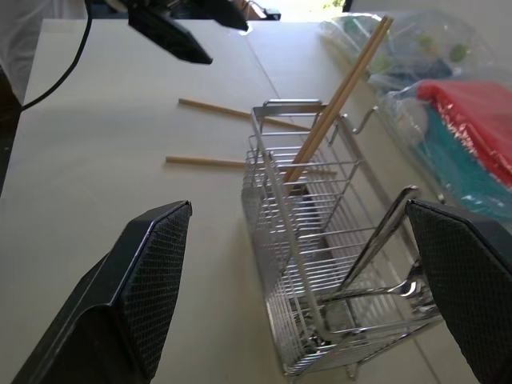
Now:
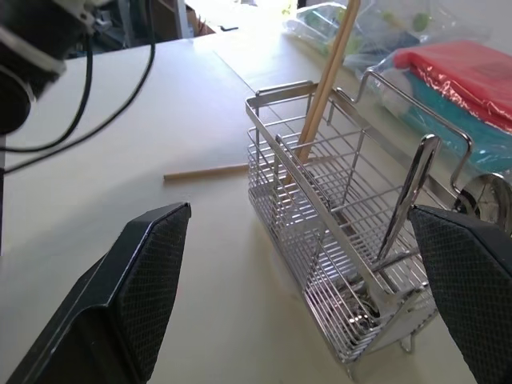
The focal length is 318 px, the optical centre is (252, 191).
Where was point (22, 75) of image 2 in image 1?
moved
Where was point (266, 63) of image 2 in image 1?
[294, 63]
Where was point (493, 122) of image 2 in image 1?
[497, 175]
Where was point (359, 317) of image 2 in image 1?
[310, 337]
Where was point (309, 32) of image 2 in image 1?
[344, 39]
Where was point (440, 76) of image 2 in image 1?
[458, 116]
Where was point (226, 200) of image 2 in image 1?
[219, 193]
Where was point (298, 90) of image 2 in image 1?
[306, 107]
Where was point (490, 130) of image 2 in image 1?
[492, 183]
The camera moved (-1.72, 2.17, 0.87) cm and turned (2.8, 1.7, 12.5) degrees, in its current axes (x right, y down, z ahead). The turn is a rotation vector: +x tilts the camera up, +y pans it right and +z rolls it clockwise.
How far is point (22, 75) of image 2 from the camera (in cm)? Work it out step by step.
Same point in image 1: it moved, so can't triangulate
Estimated depth ≈ 23.0 cm
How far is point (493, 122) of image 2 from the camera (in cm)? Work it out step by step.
Same point in image 1: (497, 175)
Lens distortion: small
Without the rotation = (497, 175) rotated by (-2.8, -1.7, -12.5) degrees = (474, 140)
Shift in x = 474 - 493 = -19 px
Pixels from centre = 474 - 252 = 222 px
Depth = (focal length * move right - pixels from centre * move ahead) / shift = (318 * (-1.72) - 222 * 0.87) / (-19) = (-546.96 - 193.14) / (-19) = -740.1 / (-19) = 39.0 cm
